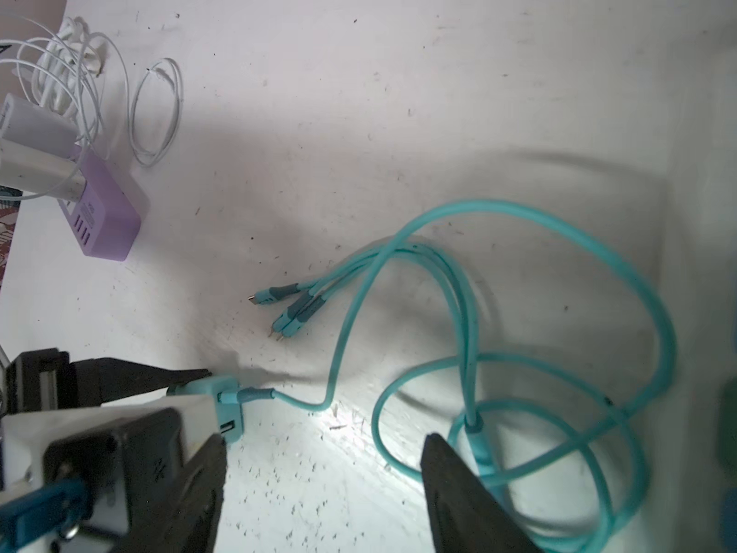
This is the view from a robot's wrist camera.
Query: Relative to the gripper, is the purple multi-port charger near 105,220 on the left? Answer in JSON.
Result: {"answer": true}
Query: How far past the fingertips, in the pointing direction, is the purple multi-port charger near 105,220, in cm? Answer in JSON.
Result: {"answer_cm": 20.5}
